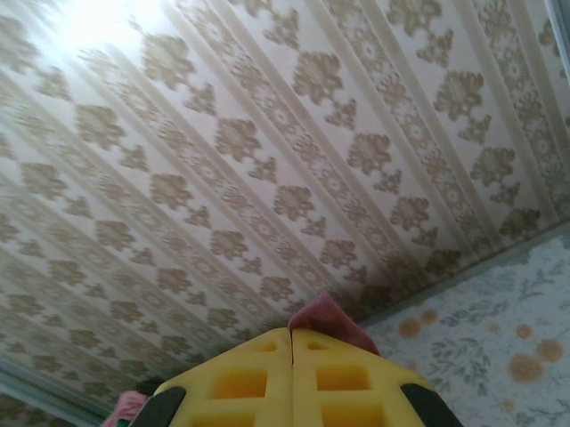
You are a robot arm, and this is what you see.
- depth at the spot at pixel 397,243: 61 centimeters
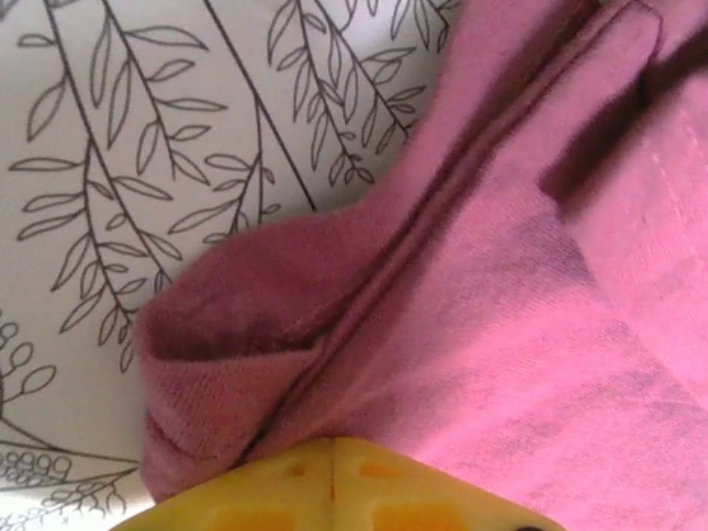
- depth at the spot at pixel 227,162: 7 centimeters
